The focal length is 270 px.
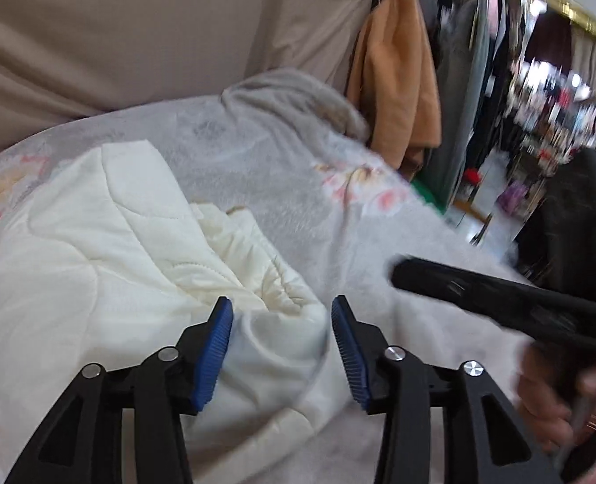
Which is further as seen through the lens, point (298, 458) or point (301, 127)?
point (301, 127)

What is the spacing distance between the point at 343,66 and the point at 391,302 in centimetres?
62.8

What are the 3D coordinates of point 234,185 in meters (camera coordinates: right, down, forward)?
(-0.099, -0.088, 0.413)

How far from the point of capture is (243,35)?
1.608 ft

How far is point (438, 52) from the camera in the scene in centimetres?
60.8

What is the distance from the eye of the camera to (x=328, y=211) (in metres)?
0.433

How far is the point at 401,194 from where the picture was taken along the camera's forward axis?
535 millimetres

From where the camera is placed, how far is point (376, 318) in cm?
29.9

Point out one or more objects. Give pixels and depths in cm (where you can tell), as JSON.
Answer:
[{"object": "orange cloth", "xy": [397, 76], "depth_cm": 55.9}, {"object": "cream quilted garment", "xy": [105, 262]}, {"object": "beige curtain", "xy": [127, 23], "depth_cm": 29.7}, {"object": "grey floral blanket", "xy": [282, 173], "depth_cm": 47.1}]

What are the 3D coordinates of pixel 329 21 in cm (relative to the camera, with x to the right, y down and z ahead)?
(9.1, -56.1, 53.0)

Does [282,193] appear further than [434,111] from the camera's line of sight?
No

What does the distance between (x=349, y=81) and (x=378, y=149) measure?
0.678 feet

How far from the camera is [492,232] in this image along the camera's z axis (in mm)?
2486

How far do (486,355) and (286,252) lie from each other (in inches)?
12.38

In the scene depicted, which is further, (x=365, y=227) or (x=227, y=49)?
(x=227, y=49)

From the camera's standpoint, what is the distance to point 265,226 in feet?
1.216

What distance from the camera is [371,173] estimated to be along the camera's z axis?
548 millimetres

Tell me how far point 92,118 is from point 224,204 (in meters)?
0.363
